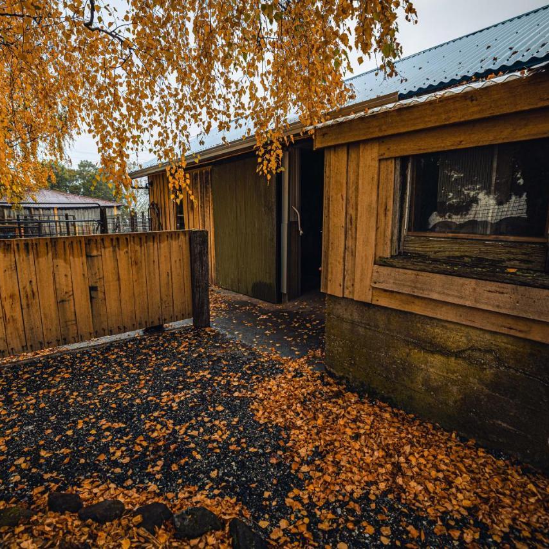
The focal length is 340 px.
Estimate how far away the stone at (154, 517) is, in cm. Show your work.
Endpoints: (140, 524), (168, 507)
Real size ≈ 20.4 cm
Size in pixels = √((168 - 140)² + (524 - 507)²) = 33 px
Distance = focal length · real size / size in pixels = 340 · 20.4 / 33 = 210.2 cm
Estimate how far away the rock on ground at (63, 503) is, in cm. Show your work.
Endpoints: (47, 502), (83, 503)
Real size ≈ 22.8 cm
Size in pixels = √((83 - 47)² + (503 - 502)²) = 36 px
Distance = focal length · real size / size in pixels = 340 · 22.8 / 36 = 215.3 cm
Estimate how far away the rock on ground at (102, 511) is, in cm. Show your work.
Endpoints: (80, 518), (124, 505)
Real size ≈ 27.7 cm
Size in pixels = √((124 - 80)² + (518 - 505)²) = 46 px
Distance = focal length · real size / size in pixels = 340 · 27.7 / 46 = 204.7 cm
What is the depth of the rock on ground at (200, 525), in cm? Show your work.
Endpoints: (175, 535), (220, 519)
Real size ≈ 28.3 cm
Size in pixels = √((220 - 175)² + (535 - 519)²) = 48 px
Distance = focal length · real size / size in pixels = 340 · 28.3 / 48 = 200.5 cm
